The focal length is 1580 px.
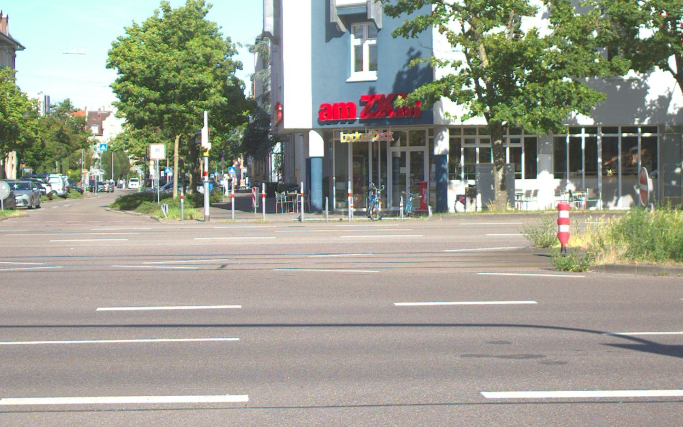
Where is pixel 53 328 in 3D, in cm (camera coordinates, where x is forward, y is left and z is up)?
(1436, 262, -104)

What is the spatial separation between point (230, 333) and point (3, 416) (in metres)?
4.51

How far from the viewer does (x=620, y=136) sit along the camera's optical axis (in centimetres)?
5733

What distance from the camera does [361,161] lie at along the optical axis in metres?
61.3

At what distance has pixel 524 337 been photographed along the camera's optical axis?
43.3ft

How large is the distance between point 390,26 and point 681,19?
10517 millimetres

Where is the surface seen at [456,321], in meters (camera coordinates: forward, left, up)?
(14.62, -1.06, -0.99)

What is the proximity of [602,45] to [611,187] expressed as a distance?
256 inches

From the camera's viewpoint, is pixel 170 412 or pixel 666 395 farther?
pixel 666 395

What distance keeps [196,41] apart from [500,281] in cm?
5310

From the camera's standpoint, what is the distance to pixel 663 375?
10999 millimetres

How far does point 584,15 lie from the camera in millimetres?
44439

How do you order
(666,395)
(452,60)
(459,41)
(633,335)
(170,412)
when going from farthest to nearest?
(459,41), (452,60), (633,335), (666,395), (170,412)

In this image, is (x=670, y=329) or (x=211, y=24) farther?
(x=211, y=24)

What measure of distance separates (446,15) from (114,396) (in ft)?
118

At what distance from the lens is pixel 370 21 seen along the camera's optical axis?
54.9 meters

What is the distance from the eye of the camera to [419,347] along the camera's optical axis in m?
12.6

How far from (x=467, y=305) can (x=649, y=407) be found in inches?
255

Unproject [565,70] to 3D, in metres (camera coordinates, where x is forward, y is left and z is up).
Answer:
(44.69, -6.36, 4.03)

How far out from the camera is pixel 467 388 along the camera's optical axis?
34.1 feet

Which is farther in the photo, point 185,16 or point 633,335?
point 185,16

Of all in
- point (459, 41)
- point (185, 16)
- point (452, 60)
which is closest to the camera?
point (452, 60)

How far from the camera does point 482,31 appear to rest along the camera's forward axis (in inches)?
1793
